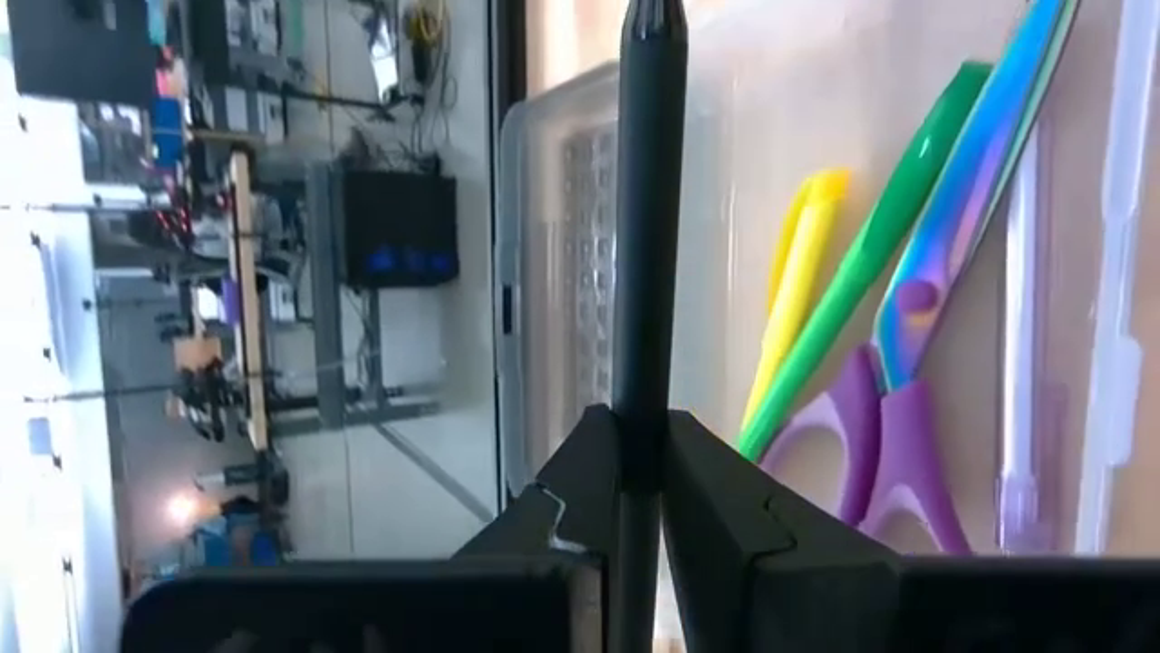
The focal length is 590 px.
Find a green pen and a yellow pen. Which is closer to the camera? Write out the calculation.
Green pen: pixel (892, 216), depth ≈ 16.3 cm
Yellow pen: pixel (807, 225), depth ≈ 18.8 cm
Comparison: 16.3 < 18.8
Closer: green pen
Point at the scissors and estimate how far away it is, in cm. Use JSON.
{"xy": [876, 409], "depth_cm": 17.5}
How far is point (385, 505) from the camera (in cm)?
370.8
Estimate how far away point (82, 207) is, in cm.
333.0
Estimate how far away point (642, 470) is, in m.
0.094
